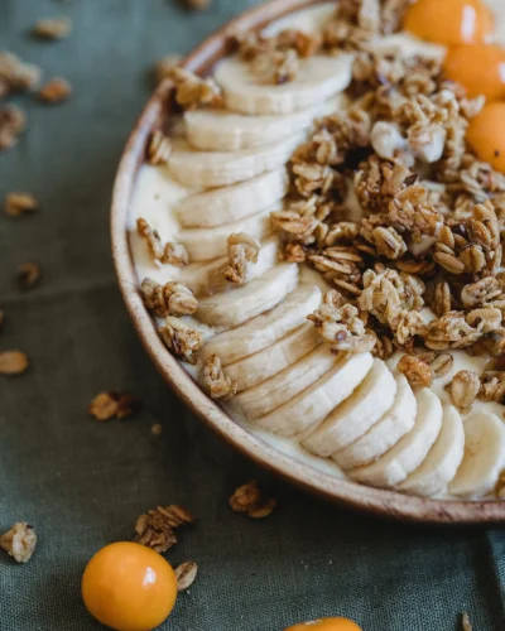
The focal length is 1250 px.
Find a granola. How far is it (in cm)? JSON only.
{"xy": [217, 380], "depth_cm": 25.0}
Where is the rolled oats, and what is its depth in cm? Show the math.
Pixel: (182, 338)
Edges: (166, 321), (196, 361)
Size in the image = √((196 - 166)² + (361 - 321)²) = 50 px
True size ≈ 1.0 cm
Distance = focal length · true size / size in the image = 1250 · 1.0 / 50 = 25.0 cm
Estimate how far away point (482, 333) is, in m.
0.254
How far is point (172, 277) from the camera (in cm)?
26.7
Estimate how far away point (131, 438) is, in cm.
28.3
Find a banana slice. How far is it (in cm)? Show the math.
Pixel: (248, 128)
Edges: (186, 135), (341, 106)
Size in the image = √((341 - 186)² + (135 - 106)²) = 158 px
True size ≈ 3.5 cm
Distance = focal length · true size / size in the image = 1250 · 3.5 / 158 = 27.7 cm
